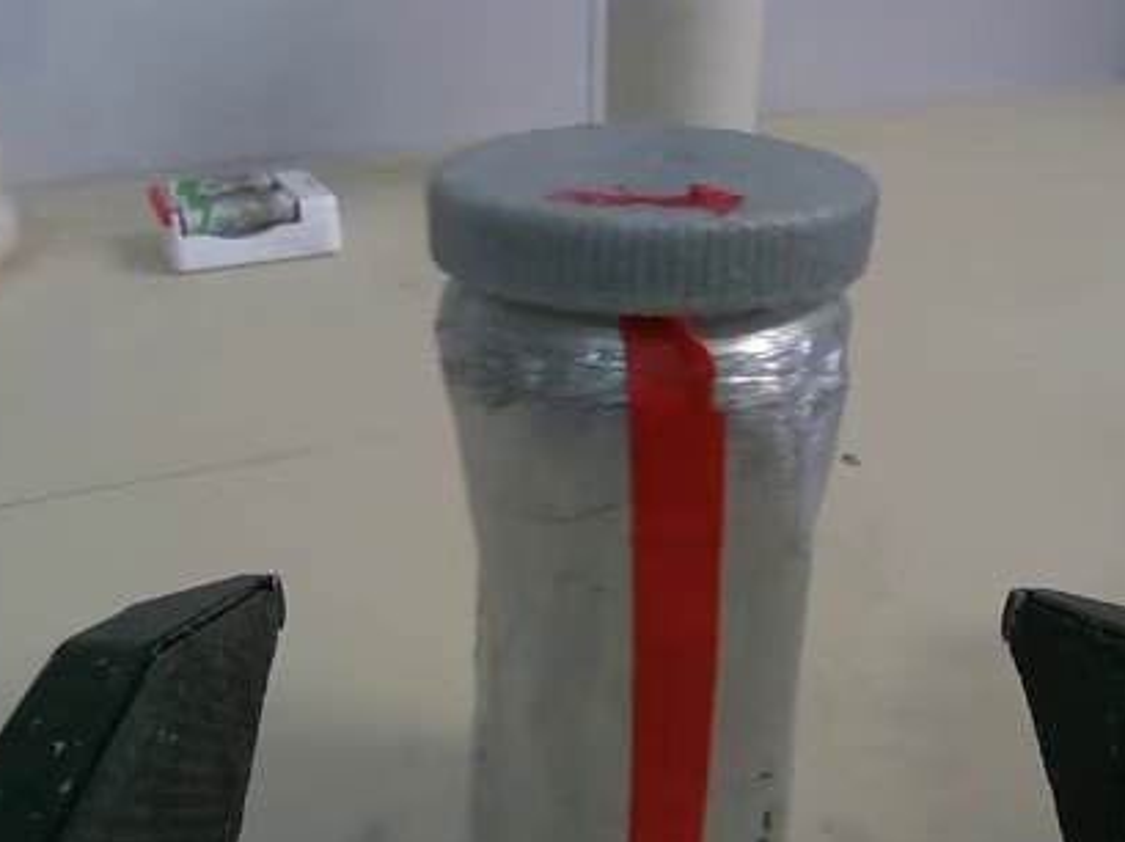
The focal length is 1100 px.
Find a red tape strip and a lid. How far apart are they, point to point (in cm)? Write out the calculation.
Red tape strip: at (675, 422), depth ≈ 9.4 cm
Lid: at (603, 218), depth ≈ 8.9 cm
Gap in the image plane ≈ 1.7 cm
Depth gap = 9.4 − 8.9 = 0.5 cm
Straight-line distance = √(gap in the image plane² + depth gap²) = √(1.7² + 0.5²) = 1.8 cm
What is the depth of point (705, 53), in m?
0.488
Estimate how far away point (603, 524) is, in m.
0.100
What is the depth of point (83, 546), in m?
0.233
